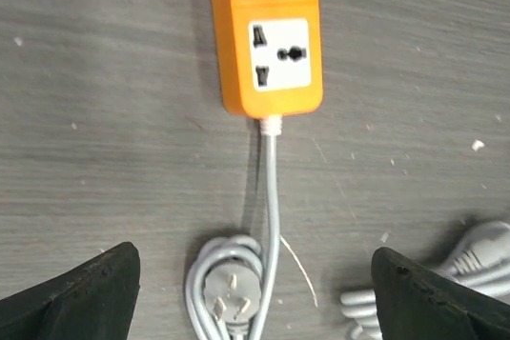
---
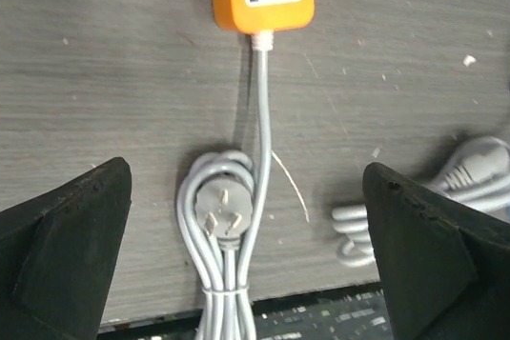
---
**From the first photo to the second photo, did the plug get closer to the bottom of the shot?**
No

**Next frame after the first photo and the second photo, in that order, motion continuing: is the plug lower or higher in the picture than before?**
Higher

